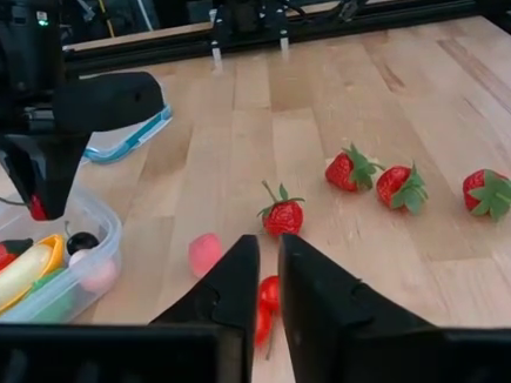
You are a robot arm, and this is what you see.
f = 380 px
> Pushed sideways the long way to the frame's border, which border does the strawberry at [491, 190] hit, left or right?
left
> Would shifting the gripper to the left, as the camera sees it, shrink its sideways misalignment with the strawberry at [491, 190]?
no
